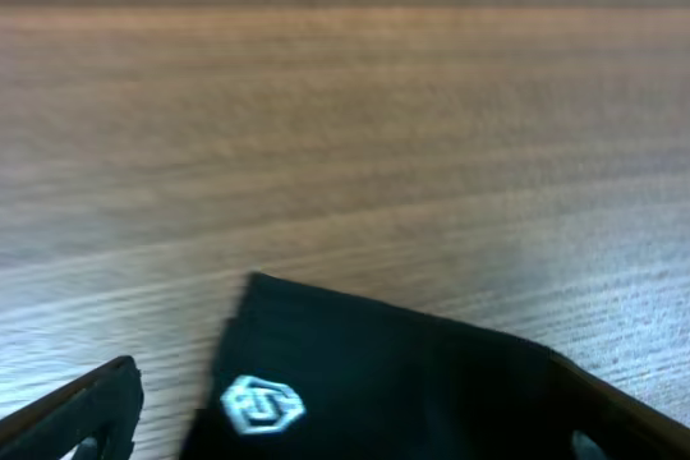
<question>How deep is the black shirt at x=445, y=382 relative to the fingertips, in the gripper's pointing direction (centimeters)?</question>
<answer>3.3 cm or so.</answer>
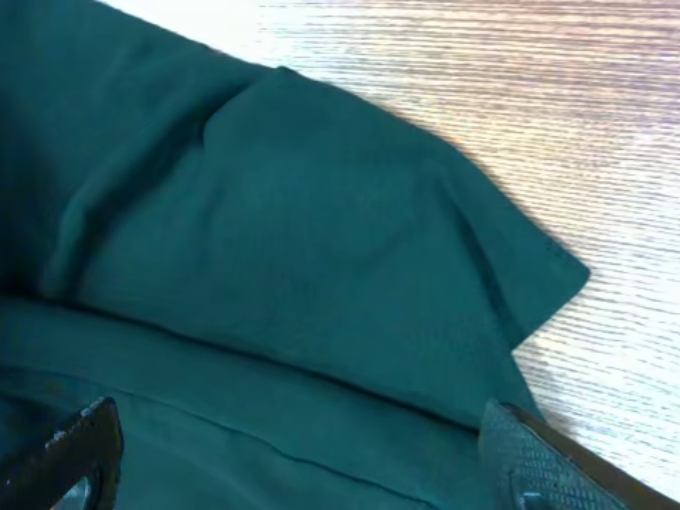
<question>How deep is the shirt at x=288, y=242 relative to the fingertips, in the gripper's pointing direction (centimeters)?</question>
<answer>13.0 cm or so.</answer>
